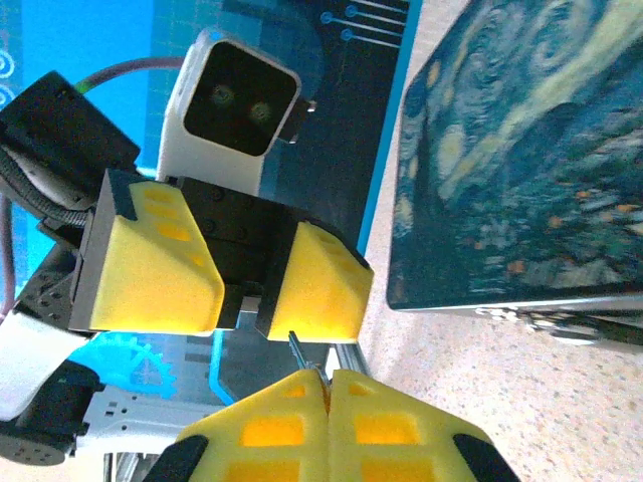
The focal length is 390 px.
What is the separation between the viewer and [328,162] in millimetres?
733

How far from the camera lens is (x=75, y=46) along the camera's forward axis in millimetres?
628

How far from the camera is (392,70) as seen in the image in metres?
0.698

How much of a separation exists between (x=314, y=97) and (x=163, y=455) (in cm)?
70.2

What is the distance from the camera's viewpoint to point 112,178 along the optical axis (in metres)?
0.129

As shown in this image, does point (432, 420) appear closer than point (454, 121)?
Yes

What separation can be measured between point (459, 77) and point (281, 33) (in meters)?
0.527

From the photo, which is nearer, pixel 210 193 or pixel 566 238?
pixel 566 238

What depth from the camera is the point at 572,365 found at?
0.222m

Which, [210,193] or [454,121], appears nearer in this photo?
[210,193]

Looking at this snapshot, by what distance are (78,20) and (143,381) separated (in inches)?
26.28

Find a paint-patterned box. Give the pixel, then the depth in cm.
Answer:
(522, 171), 15.7 cm

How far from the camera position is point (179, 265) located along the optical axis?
10.8cm

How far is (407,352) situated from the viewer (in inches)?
17.60

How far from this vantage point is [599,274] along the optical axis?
0.377ft

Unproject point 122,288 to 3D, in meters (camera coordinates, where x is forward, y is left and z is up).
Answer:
(0.110, 0.056, -0.012)

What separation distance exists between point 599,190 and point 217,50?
143 millimetres

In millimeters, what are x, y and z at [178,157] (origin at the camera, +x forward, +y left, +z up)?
(172, 63, 39)
